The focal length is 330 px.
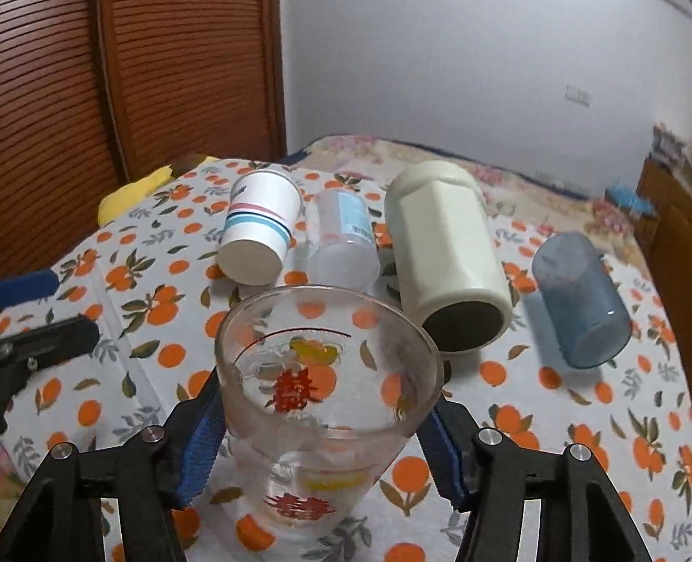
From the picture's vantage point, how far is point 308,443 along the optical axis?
0.073m

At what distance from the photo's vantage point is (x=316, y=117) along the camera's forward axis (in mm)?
2139

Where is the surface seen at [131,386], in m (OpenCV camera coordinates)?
(-0.143, 0.072, 0.180)

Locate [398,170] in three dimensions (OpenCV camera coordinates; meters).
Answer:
(0.194, -0.396, 1.136)

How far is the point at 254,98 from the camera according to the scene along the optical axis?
42.52 inches

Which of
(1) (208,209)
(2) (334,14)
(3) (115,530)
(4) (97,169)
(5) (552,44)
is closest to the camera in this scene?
(3) (115,530)

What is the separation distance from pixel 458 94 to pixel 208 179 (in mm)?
1861

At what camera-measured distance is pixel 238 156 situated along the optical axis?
111.2 centimetres

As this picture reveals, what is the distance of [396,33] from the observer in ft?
5.225

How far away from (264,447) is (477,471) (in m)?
0.056

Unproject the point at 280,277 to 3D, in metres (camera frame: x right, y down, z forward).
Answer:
(-0.054, -0.003, 0.272)

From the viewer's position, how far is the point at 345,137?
4.508ft

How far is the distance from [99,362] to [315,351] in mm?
186

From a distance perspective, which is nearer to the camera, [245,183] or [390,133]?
[245,183]

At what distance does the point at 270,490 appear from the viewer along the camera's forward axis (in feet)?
0.302

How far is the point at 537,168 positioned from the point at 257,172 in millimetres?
2102

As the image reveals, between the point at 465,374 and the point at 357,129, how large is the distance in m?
2.195

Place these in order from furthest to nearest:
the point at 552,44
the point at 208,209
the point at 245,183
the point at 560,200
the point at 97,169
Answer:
the point at 552,44 → the point at 560,200 → the point at 97,169 → the point at 208,209 → the point at 245,183

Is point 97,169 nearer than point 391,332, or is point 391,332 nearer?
point 391,332

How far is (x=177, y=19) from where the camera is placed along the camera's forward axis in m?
0.617

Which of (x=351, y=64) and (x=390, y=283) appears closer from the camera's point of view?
(x=390, y=283)

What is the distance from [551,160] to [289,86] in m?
1.850

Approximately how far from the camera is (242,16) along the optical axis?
0.838m
